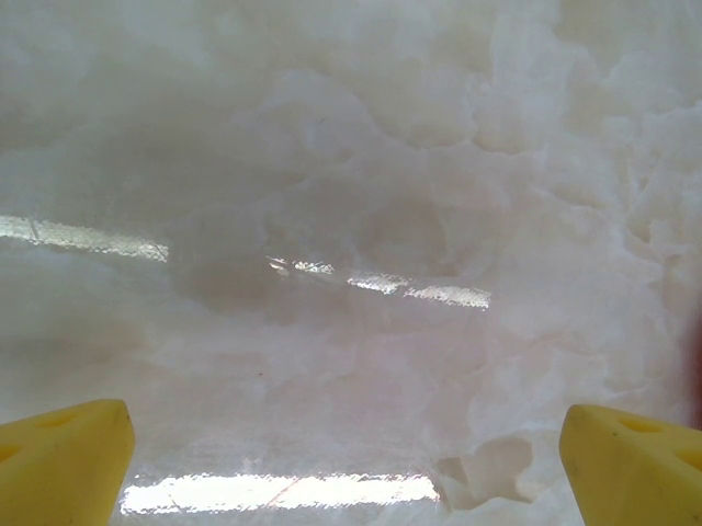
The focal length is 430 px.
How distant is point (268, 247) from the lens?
0.413 feet

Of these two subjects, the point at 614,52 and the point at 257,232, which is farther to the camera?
the point at 614,52

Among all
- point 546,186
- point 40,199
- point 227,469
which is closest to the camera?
point 40,199

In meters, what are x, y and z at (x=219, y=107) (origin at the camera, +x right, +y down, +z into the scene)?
(-0.034, -0.044, 0.119)

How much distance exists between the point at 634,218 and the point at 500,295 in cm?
6.5

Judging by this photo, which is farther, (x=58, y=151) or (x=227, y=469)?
(x=227, y=469)

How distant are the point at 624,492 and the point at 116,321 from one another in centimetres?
12.1

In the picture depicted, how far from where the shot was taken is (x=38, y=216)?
0.109m

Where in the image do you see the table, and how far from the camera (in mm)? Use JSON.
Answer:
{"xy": [373, 285], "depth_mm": 136}

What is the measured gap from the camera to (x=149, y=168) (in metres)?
0.115

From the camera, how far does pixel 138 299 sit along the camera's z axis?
118mm

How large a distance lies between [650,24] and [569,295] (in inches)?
4.09

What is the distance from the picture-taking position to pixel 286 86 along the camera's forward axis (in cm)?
12.3

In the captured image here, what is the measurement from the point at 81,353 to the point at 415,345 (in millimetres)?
98

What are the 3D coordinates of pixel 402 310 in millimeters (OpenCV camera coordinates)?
(19, 14, 140)

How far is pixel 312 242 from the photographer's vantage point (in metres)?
0.130

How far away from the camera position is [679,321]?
6.91 inches

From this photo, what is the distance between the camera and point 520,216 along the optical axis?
14.9 centimetres
